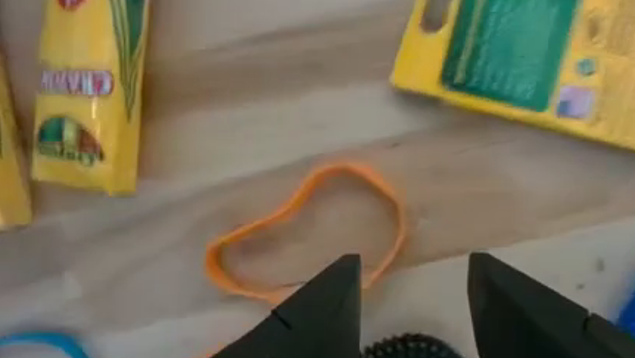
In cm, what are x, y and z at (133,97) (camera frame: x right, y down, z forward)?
(-5.5, -2.5, 15.3)

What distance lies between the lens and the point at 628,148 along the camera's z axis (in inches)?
5.00

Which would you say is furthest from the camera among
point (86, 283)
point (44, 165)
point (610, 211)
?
point (86, 283)

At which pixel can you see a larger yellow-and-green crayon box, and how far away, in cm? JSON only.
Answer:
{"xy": [607, 27], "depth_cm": 12.5}

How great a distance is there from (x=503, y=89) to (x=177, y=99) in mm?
105

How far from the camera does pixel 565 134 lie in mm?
138

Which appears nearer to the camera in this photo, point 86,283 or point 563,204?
point 563,204

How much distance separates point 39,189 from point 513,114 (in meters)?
0.16

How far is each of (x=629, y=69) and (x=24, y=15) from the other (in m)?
0.19

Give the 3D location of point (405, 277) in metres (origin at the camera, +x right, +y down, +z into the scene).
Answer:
(0.029, 0.032, 0.153)

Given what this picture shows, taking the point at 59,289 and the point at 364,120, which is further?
the point at 59,289

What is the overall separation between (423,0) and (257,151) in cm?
7.1

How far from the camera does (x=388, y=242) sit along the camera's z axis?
15.3cm

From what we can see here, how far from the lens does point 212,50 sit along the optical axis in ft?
0.53

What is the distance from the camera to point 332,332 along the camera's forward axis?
6.9 centimetres

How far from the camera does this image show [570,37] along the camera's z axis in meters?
0.13

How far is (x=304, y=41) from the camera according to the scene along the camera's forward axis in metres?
0.15

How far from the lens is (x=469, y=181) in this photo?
14.6cm
